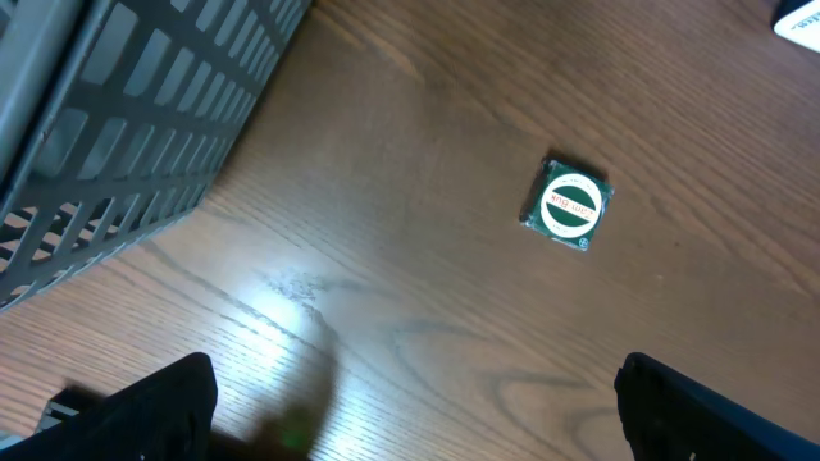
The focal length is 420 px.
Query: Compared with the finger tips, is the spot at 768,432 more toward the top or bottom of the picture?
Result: bottom
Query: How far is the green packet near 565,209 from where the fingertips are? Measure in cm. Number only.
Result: 30
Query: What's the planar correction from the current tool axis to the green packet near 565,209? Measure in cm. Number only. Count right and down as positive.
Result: (13, 7)
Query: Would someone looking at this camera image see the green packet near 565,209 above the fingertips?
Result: yes
